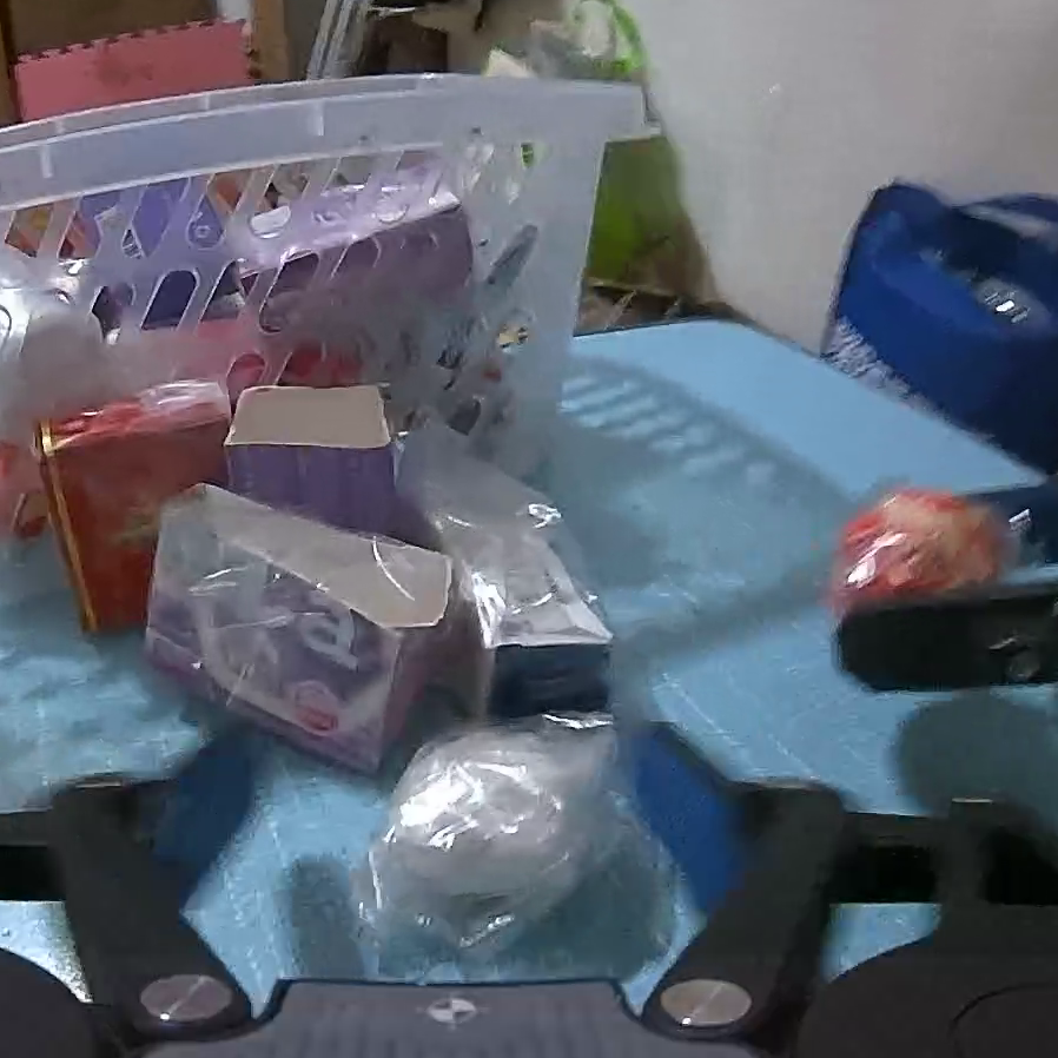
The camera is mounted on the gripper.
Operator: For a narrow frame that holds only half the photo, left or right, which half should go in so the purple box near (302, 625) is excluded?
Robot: right
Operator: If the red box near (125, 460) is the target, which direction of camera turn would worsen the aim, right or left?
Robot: right
